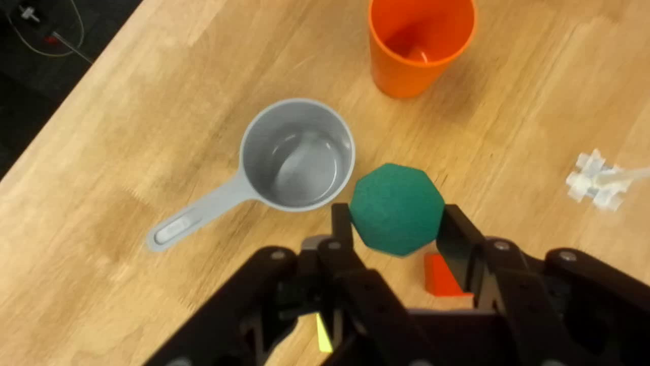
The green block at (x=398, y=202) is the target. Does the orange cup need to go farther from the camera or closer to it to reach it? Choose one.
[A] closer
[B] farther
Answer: [A] closer
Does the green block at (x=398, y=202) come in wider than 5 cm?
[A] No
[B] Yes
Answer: [A] No
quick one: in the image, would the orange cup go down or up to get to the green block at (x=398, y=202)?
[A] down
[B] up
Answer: [A] down
